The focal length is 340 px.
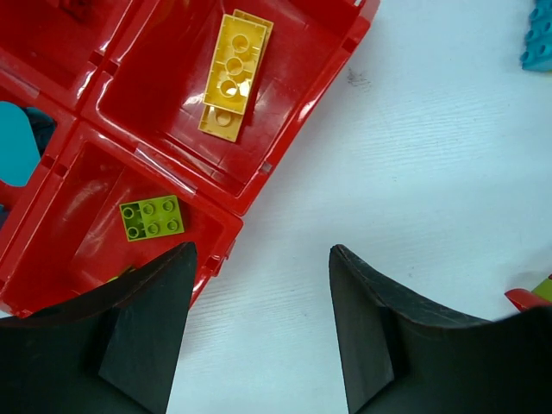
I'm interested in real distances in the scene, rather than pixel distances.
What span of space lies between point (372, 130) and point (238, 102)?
0.116 m

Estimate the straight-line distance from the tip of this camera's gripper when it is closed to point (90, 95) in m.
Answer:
0.146

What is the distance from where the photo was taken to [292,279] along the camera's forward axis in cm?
30.3

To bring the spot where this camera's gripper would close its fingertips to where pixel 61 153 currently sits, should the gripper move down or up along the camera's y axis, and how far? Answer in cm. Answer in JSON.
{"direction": "up", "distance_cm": 5.4}

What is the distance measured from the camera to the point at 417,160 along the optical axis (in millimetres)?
287

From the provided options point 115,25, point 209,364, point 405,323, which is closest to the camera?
point 405,323

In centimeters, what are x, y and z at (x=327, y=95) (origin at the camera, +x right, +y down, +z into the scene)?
(4.5, -9.7, 27.9)

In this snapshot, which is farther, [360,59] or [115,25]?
[360,59]

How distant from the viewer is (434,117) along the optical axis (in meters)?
0.281

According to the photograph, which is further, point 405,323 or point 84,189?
point 84,189

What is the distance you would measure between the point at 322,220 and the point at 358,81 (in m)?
0.119

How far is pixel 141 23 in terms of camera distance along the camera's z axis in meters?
0.196

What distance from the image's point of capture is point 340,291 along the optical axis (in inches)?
4.79

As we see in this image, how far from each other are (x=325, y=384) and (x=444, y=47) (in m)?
0.315

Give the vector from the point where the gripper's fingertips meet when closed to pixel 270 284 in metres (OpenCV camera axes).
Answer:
(0.004, 0.048, 0.154)

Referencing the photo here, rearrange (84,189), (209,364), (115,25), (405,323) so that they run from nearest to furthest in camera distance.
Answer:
(405,323) < (115,25) < (84,189) < (209,364)

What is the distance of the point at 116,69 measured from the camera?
199 millimetres

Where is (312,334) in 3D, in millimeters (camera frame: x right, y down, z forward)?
(37, 113, 311)

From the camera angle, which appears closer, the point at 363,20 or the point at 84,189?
the point at 363,20

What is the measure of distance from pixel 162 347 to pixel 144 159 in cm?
13.3

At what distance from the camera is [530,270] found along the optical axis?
302 millimetres

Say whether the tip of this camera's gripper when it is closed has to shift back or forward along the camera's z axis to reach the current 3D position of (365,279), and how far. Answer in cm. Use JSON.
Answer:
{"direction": "back", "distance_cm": 4.9}

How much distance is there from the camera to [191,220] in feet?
0.952

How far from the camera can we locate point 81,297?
87 mm

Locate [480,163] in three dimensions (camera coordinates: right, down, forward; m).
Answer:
(0.179, -0.042, 0.287)

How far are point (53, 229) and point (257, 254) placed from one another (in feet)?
0.514

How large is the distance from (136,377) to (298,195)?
0.220 metres
